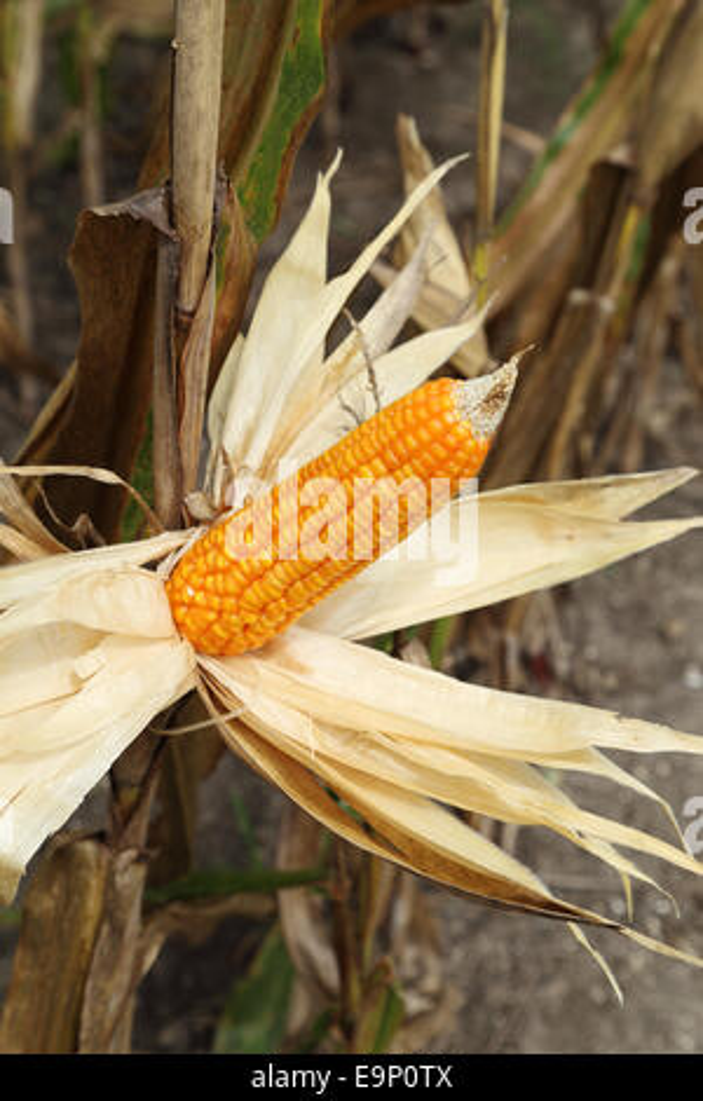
<question>Can I get the width of the corn cob, in cm? No need to be exact. Answer in a sentence.</question>
<answer>To grasp the corn cob, the gripper must open about 4 cm.</answer>
<question>What's the depth of the dried husk leaf @ 301,324 in this frame, in cm? No need to be exact. Answer in a sentence.</question>
<answer>From where the picture was taken, the dried husk leaf @ 301,324 is about 77 cm away.</answer>
